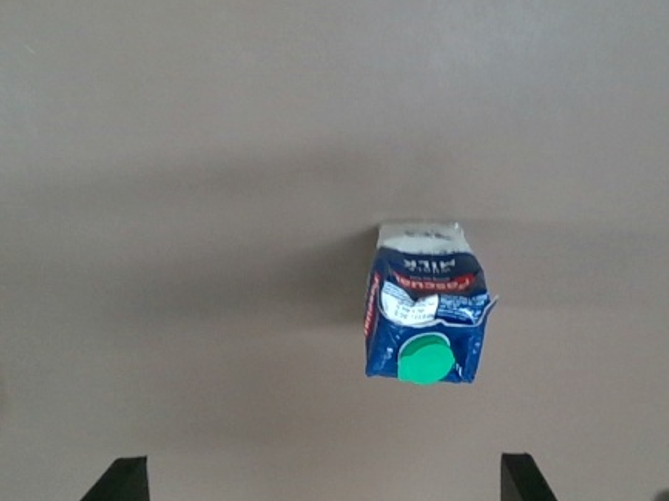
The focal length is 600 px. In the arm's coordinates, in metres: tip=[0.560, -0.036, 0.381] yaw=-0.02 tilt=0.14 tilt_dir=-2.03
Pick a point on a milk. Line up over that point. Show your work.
Milk: at (427, 324)
Going straight down, the gripper lands at: (373, 211)
Offset right in the picture ~ 0.039 m
Offset up in the picture ~ -0.029 m
Picture right, in the arm's axes = (cos(yaw), sin(yaw)) = (cos(-0.02), sin(-0.02)) = (1.000, -0.020)
Picture up, in the arm's axes = (-sin(yaw), cos(yaw)) = (0.020, 1.000)
Move = offset right * picture right + offset up * picture up = 0.039 * (1.000, -0.020) + (-0.029) * (0.020, 1.000) = (0.038, -0.030) m
New position = tip + move = (0.560, -0.036) + (0.038, -0.030) = (0.598, -0.066) m
Distance to move = sqrt(0.038**2 + (-0.030)**2) = 0.048 m
Lined up before moving (within 0.02 m)? 0.048 >= 0.02, so no
